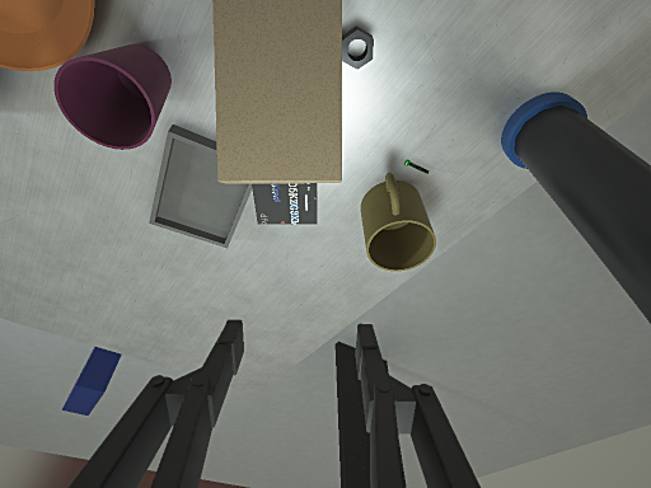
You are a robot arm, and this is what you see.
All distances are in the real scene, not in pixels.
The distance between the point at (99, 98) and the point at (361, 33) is 27.0 cm.
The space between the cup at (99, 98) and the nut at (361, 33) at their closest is 18.2 cm.
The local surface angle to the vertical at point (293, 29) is 53°.
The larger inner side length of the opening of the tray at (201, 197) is 13.9 cm.
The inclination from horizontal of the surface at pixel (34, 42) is 22°.
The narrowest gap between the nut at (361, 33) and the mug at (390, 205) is 12.2 cm.
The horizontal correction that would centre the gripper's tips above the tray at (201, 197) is 19.5 cm.
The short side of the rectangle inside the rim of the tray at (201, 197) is 10.0 cm.
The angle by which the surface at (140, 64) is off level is 82°.
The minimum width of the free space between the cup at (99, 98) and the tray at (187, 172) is 2.7 cm.
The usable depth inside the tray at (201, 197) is 1.3 cm.
